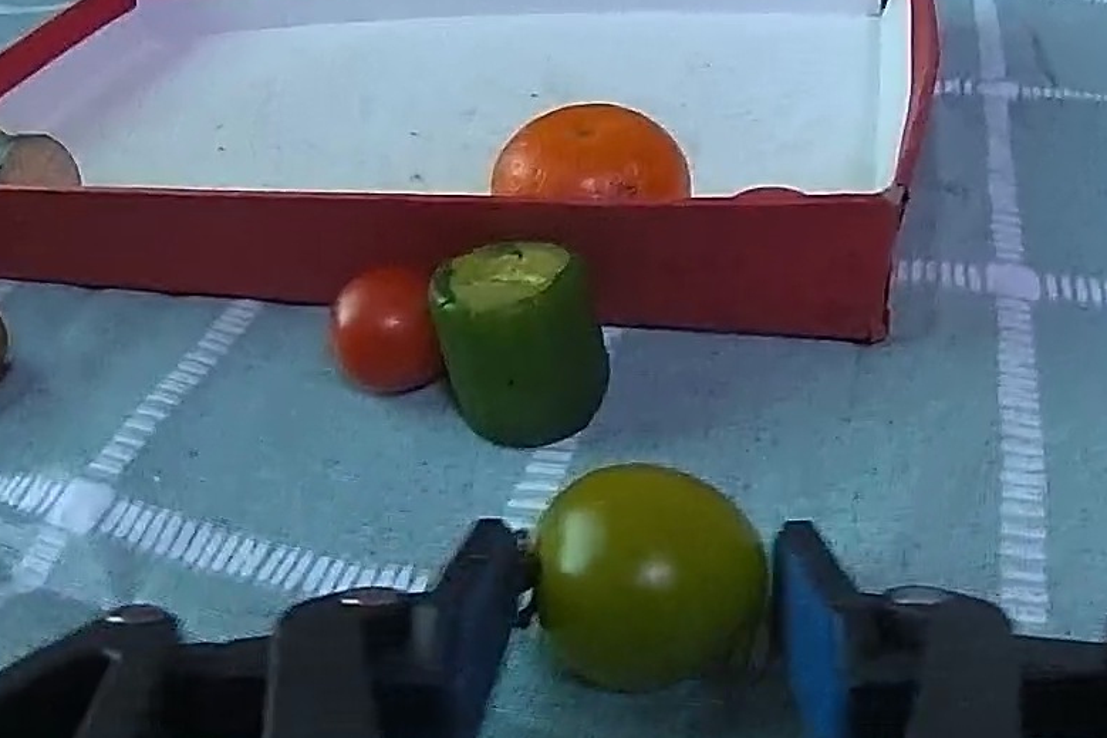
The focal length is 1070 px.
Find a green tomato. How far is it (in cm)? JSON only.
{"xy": [647, 575], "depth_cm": 12.5}
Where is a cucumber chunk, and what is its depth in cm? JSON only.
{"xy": [520, 363], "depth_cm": 19.6}
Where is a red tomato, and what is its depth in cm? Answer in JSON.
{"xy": [385, 327], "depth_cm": 21.1}
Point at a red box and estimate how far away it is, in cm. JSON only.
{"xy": [370, 255], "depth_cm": 22.8}
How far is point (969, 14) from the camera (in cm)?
37.2
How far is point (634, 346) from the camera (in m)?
0.225
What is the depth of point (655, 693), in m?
0.147
